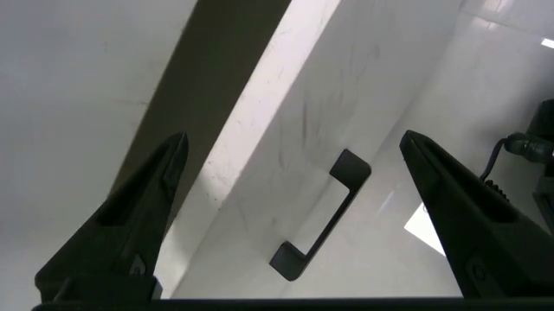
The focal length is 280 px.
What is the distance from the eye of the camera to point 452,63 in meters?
0.554

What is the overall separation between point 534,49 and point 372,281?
521mm

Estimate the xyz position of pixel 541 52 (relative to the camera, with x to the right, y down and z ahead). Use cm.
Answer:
(46.2, -19.1, 49.4)

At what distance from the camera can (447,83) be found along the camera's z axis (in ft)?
1.816

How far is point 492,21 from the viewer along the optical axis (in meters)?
0.527

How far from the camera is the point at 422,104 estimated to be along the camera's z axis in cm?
58.1

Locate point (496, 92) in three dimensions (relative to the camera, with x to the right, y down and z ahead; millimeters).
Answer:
(404, -128, 517)

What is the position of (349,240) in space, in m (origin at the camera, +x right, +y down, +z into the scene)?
(0.158, 0.175, 0.617)

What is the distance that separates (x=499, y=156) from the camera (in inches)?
19.40

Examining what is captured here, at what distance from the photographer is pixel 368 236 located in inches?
23.56

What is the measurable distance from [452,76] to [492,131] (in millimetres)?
129

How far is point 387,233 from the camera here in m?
0.580

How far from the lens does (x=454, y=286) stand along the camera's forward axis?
511 mm

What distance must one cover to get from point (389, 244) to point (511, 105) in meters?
0.338

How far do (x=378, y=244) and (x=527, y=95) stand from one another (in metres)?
0.382

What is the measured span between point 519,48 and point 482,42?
2.29 inches

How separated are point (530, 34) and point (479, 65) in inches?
3.33

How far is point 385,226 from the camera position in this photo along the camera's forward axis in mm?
584
